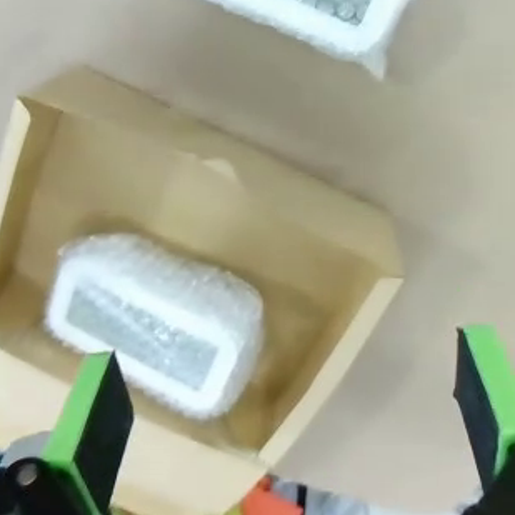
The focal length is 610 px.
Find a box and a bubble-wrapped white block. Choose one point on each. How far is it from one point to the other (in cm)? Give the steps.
Box: pixel (97, 159), depth ≈ 41.6 cm
Bubble-wrapped white block: pixel (179, 317), depth ≈ 38.4 cm
Difference across the image ≈ 12.2 cm
Depth difference = 41.6 - 38.4 = 3.2 cm
Straight-line distance = √(difference across the image² + depth difference²) = √(12.2² + 3.2²) = 12.6 cm
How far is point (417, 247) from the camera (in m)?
0.425
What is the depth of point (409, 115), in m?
0.391
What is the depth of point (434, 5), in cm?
36.4
